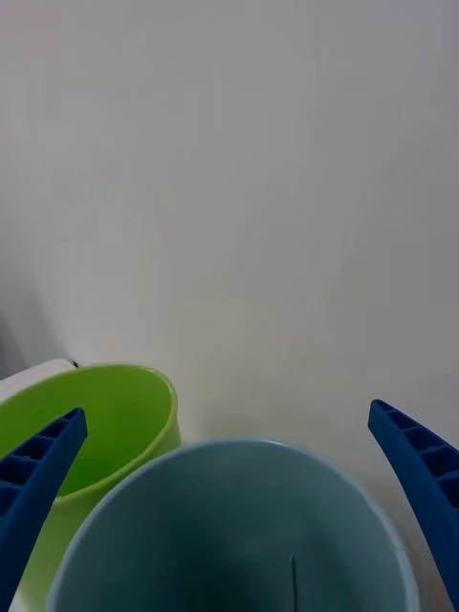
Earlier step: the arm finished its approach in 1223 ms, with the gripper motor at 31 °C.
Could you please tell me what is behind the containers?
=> A plain, pale wall or surface
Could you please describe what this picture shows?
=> Two open, rounded containers, one bright green and one muted blue-green, stand in front of a plain pale background, with blue gripper fingers at the left and right edges.
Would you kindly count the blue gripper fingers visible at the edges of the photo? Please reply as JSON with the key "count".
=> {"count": 2}
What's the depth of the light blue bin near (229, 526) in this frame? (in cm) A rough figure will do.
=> roughly 27 cm
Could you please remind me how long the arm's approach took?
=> 1223 ms
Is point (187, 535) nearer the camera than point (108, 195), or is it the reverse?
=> point (187, 535)
